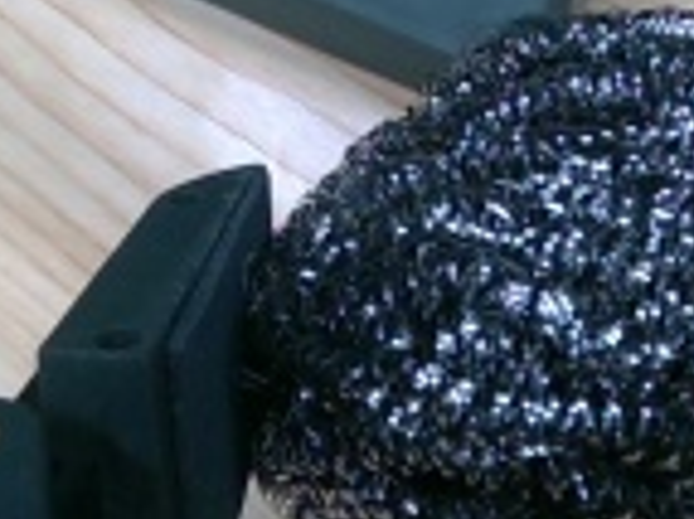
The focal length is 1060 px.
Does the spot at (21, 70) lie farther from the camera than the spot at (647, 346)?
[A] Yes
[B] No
[A]

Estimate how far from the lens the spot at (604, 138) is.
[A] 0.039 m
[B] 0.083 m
[B]

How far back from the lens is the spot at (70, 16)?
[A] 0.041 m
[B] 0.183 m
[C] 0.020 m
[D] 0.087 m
[B]

